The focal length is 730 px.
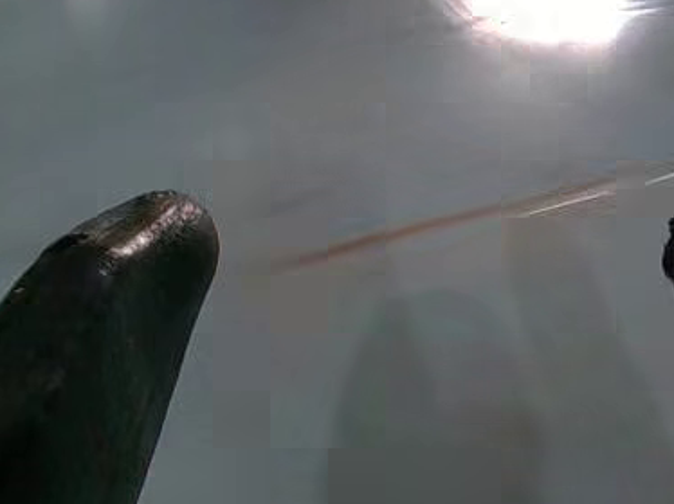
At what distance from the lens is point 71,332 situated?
69 mm

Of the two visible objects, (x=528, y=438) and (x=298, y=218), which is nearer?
(x=528, y=438)

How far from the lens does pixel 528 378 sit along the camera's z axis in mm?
136

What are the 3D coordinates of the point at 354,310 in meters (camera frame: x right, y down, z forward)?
(0.004, 0.012, 0.151)

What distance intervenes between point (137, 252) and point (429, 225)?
98 mm

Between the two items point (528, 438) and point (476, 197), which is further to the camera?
point (476, 197)

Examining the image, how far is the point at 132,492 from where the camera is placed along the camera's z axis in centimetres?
8.2

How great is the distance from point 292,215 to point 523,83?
0.337ft

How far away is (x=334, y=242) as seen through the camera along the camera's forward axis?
0.167 metres

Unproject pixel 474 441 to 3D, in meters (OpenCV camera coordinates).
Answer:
(0.024, 0.032, 0.127)

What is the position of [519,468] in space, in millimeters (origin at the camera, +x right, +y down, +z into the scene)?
(30, 35, 122)

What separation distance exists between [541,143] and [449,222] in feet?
0.160

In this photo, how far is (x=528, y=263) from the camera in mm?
160

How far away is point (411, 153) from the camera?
0.640 feet

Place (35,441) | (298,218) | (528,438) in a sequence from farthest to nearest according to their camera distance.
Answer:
1. (298,218)
2. (528,438)
3. (35,441)

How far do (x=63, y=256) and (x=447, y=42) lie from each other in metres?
0.210

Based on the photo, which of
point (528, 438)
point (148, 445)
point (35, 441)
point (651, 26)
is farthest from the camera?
point (651, 26)

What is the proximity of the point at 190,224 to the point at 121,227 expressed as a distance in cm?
1.4

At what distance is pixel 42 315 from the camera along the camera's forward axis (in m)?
0.070

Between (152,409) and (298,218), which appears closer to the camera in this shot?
(152,409)

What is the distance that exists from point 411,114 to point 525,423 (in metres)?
0.113

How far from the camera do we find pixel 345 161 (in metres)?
0.193

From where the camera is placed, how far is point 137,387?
81 millimetres
